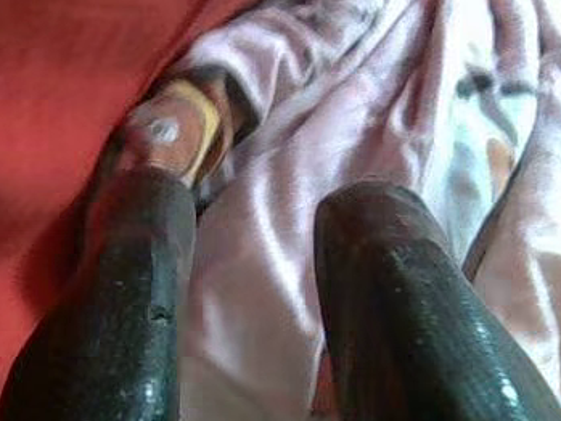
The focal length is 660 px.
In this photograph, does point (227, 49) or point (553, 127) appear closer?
point (227, 49)

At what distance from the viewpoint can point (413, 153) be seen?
13.11 inches

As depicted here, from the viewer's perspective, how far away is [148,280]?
69 millimetres

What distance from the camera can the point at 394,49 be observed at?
389mm

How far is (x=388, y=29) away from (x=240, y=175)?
0.154 m

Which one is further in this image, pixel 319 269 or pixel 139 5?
pixel 139 5

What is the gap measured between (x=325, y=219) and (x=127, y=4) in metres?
0.089

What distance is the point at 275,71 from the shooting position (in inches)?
12.72

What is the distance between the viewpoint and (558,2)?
0.558 m

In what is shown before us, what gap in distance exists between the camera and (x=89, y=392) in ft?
0.187

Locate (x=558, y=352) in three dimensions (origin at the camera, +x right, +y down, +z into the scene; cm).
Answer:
(13.2, 6.8, 32.9)

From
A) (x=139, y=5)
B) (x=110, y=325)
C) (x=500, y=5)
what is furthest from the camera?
(x=500, y=5)

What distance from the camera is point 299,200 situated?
31.2cm

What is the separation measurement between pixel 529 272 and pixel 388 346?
296 mm

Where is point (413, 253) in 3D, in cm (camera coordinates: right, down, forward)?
(1.5, 0.5, 7.6)

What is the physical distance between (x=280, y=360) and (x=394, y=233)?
219 millimetres

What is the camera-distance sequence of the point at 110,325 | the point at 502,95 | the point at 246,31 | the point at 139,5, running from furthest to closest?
the point at 502,95 > the point at 246,31 > the point at 139,5 > the point at 110,325

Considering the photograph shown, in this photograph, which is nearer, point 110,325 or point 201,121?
point 110,325

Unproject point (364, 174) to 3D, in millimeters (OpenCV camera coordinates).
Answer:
(40, -18, 329)

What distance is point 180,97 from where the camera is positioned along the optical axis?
278mm

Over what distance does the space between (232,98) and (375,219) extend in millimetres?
224

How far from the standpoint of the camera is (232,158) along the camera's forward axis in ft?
1.042

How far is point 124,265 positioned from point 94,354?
1.2 centimetres
